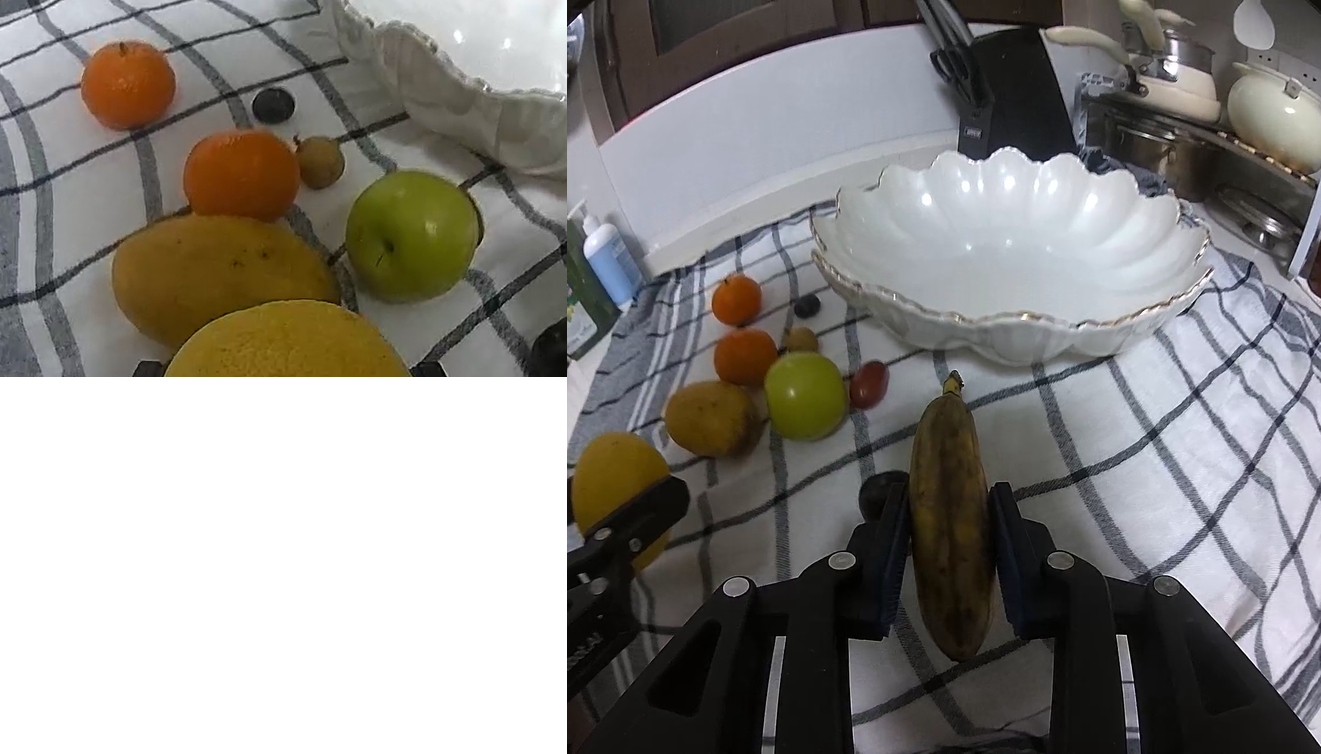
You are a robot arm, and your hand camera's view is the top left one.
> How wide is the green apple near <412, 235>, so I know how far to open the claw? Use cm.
Probably around 4.8 cm.
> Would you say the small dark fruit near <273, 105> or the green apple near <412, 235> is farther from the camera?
The small dark fruit is more distant.
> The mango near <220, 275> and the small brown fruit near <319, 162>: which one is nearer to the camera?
The mango is in front.
